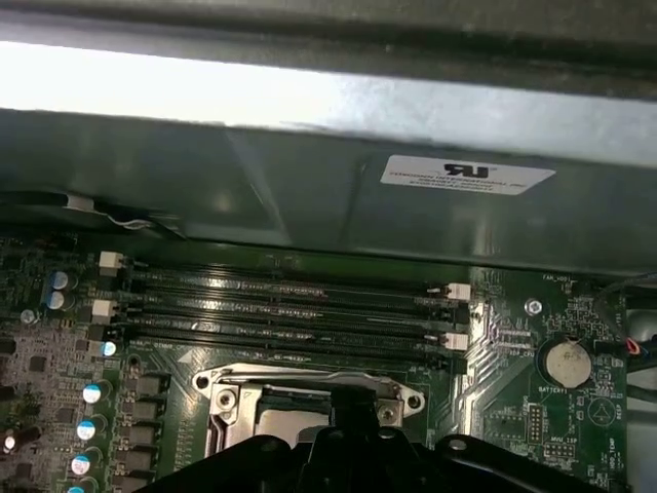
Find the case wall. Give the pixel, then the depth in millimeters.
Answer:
(307,204), 115 millimeters

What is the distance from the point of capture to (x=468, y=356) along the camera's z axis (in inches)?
7.18

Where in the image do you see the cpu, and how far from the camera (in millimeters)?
(282, 421), 171 millimeters

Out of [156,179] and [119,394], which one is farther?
[119,394]

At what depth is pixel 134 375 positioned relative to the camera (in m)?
0.180

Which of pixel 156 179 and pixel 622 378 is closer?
pixel 156 179

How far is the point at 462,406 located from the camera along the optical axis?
18.0 cm

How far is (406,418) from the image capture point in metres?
0.179

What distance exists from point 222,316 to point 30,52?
0.151 metres

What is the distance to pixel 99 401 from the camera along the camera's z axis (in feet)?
0.582

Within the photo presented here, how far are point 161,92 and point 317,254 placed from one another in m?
0.148

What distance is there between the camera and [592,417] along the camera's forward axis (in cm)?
18.0

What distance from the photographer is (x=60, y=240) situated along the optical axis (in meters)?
0.188

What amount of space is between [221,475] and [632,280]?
0.617 ft

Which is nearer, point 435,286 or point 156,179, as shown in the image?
point 156,179

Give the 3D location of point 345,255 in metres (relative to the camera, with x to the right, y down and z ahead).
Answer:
(0.009, 0.002, 0.187)

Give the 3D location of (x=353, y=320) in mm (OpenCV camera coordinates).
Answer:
(12, 31, 183)

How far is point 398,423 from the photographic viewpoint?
0.576ft

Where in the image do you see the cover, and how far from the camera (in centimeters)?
(228, 419), 17.5 centimeters

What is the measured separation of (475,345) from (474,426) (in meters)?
0.035
